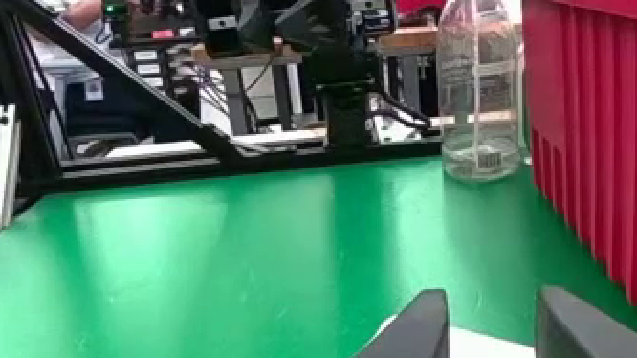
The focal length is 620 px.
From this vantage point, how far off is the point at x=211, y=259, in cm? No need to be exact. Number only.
51

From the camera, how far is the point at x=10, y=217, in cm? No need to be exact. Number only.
67

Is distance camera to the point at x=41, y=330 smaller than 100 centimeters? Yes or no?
Yes

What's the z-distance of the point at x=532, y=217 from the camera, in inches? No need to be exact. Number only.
20

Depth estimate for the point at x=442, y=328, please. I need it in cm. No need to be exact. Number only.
9

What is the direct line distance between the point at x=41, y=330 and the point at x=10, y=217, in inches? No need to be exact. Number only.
10

